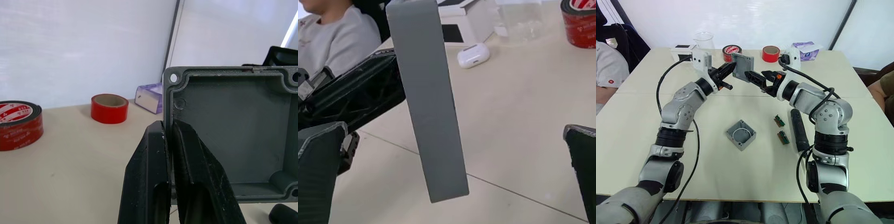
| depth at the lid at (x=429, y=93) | 11 cm |
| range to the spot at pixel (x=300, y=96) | 15 cm |
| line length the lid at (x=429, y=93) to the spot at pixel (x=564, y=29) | 44 cm |
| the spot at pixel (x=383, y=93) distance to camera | 15 cm |
